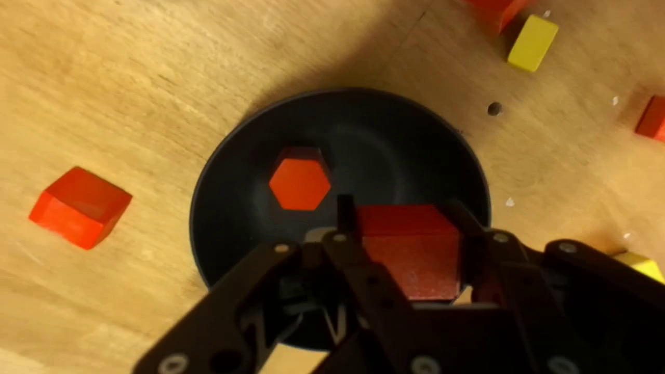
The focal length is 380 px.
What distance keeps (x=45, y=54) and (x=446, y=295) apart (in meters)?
0.260

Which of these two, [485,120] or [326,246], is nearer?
[326,246]

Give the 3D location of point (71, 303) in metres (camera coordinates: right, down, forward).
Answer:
(-0.205, 0.088, 0.297)

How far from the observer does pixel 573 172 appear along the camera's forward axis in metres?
0.285

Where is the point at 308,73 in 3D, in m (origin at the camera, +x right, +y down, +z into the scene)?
(-0.017, -0.074, 0.244)

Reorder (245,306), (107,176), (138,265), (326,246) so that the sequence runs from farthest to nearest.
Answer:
(138,265) > (107,176) > (326,246) > (245,306)

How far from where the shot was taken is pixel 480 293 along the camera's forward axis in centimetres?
12.1

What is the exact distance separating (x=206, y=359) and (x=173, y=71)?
0.207 meters

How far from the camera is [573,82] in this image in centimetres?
25.8

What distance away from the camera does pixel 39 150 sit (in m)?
0.250

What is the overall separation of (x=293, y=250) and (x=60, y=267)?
25.8 centimetres

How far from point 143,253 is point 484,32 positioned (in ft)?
0.929

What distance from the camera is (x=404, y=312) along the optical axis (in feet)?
0.274

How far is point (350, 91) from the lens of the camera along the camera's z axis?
18.7 centimetres

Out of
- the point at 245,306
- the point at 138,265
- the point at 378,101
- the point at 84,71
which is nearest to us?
the point at 245,306

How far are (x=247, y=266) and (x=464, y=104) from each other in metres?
0.205

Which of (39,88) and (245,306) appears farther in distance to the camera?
(39,88)

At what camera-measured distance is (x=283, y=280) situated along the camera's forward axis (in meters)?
0.109

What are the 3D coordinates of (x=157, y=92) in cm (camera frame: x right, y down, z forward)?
(-11.2, -6.1, 24.1)

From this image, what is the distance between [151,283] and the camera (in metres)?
0.296

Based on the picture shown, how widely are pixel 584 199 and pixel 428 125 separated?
17.2 centimetres

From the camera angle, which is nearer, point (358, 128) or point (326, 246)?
point (326, 246)

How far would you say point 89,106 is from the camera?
0.241 meters
